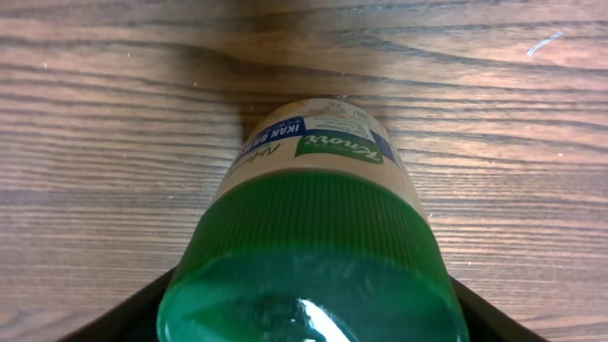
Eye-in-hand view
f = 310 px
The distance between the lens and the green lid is 58 millimeters.
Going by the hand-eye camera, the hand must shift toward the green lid up.
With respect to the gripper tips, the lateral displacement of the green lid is 2 millimeters right.
